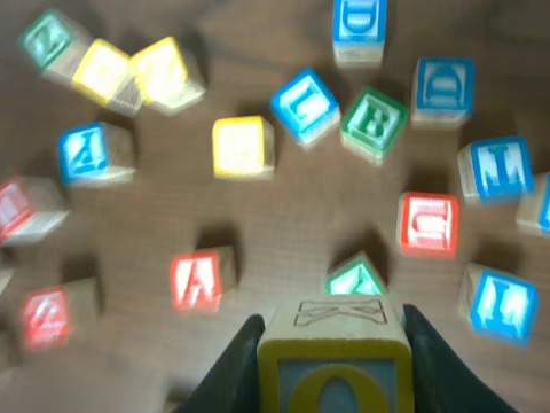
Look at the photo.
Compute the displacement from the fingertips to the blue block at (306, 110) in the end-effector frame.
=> 0.010m left, 0.031m up and 0.148m forward.
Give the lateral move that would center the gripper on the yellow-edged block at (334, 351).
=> 0.003m right.
